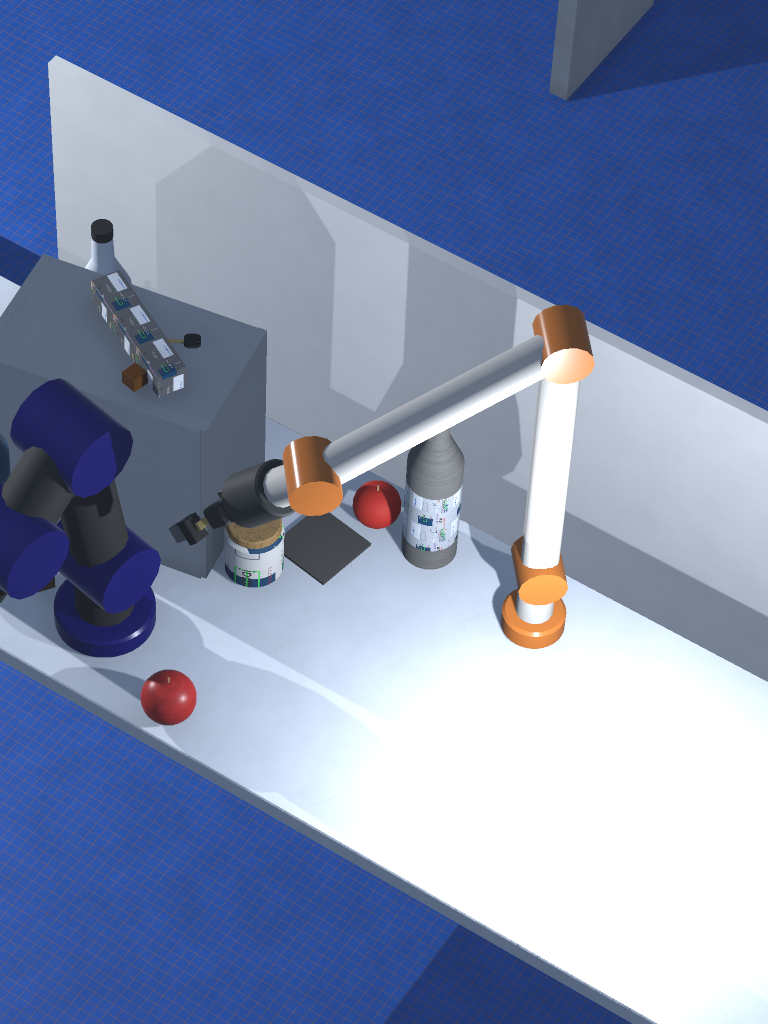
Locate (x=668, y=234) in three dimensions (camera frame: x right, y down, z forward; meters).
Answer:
(0.508, -0.496, 6.044)

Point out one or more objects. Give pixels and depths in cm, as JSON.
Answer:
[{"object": "jar", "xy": [254, 553], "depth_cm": 449.8}, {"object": "cube", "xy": [134, 377], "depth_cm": 435.3}]

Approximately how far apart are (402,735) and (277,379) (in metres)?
0.959

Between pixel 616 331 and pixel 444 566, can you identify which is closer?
pixel 444 566

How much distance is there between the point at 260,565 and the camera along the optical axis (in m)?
4.519

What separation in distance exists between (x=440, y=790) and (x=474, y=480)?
841 millimetres

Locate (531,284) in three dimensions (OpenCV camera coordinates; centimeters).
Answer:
(26.0, -40.0, 595.4)

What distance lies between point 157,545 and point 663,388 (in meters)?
0.741

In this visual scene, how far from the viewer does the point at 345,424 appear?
5195mm

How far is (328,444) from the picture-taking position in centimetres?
407.4

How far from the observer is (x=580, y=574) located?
5.106m

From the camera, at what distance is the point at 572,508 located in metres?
5.006

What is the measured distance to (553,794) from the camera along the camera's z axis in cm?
437.0

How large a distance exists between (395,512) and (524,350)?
1.906 ft

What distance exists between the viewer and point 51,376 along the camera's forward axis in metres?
4.380

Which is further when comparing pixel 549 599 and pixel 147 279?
pixel 147 279

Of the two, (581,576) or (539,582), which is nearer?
(539,582)

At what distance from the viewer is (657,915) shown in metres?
4.261
